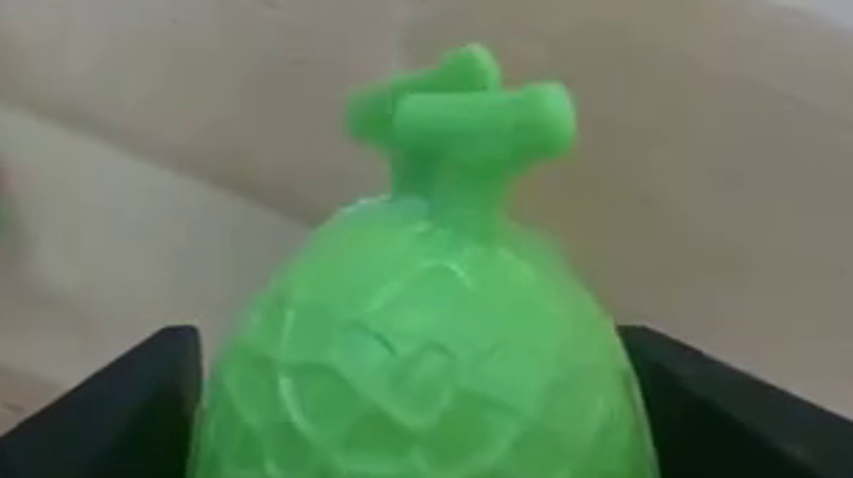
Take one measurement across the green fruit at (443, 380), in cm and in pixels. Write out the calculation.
Real size ~ 4.1 cm
Edge pixels: (209, 380), (634, 380)
Apparent size = 634 - 209 = 425 px
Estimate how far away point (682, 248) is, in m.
0.11
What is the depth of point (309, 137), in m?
0.11
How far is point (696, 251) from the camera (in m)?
0.10
